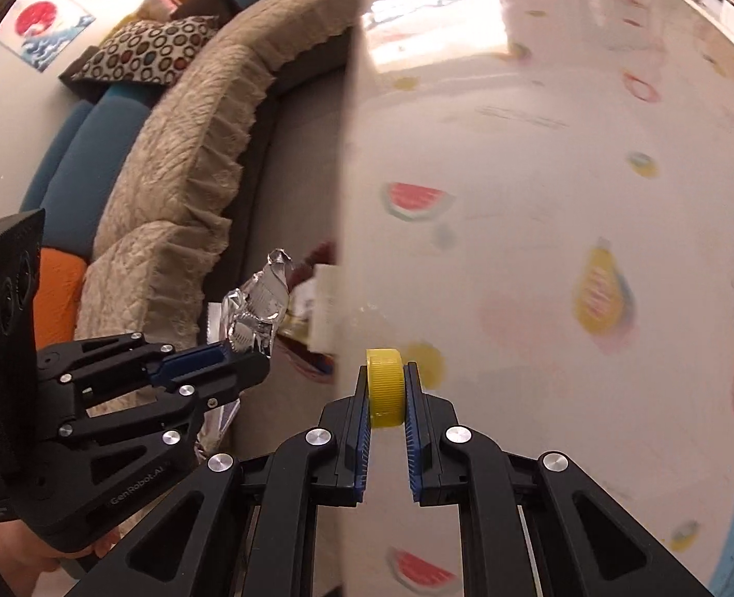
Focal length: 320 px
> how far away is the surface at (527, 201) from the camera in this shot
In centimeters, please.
20.1 centimeters
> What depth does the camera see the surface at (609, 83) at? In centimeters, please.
18.6 centimeters
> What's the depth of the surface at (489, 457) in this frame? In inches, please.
2.5 inches
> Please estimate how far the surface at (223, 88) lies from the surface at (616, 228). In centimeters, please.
103.4 centimeters
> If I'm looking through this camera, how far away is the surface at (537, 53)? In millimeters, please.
228 millimeters
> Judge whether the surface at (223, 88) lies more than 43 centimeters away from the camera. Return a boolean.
true
